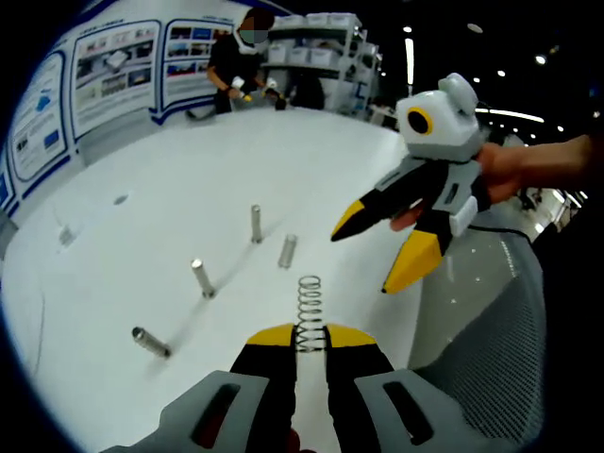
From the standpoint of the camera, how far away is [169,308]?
0.599ft

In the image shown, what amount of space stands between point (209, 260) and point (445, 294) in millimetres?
345

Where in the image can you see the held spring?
[310,304]

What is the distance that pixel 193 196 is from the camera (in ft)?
1.138

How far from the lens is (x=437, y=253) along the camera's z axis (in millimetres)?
111

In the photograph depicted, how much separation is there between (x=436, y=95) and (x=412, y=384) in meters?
0.190

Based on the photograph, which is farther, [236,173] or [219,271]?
[236,173]

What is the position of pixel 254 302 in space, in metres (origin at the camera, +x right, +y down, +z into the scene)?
(-0.058, 0.081, 0.213)

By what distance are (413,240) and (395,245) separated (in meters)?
0.214

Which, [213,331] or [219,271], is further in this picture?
[219,271]

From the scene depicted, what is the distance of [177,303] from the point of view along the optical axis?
19.0 cm

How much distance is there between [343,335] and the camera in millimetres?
88

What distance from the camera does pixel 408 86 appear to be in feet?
13.083

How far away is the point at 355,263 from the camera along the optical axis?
0.277 metres

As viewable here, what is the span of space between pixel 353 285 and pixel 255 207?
0.533 ft

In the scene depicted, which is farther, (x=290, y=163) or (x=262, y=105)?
(x=262, y=105)

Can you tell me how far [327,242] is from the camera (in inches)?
11.91

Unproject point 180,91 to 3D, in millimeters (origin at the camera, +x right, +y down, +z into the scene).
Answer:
(-1367, -1539, 1479)
